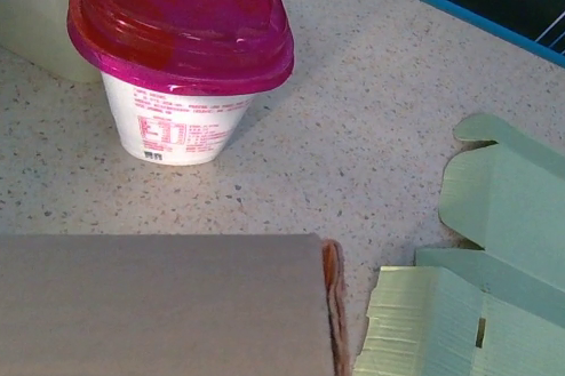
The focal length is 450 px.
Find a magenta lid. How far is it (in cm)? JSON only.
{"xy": [181, 57], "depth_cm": 18.6}
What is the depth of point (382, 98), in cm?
36.4
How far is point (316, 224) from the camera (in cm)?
30.3
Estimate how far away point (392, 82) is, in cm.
37.4
